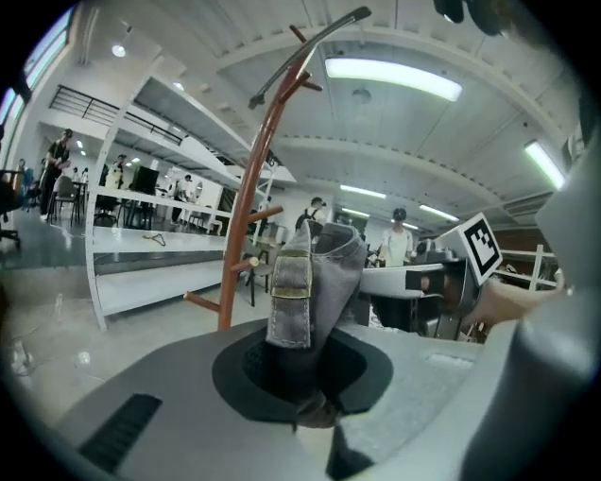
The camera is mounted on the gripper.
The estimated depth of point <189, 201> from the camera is 3665 mm.
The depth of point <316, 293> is 84 mm.
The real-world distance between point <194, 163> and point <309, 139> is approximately 2258 mm.
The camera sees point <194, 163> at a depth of 1105 mm.
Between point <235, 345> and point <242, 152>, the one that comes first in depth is point <235, 345>.
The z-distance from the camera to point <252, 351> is 62 mm.
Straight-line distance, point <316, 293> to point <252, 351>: 48 mm.
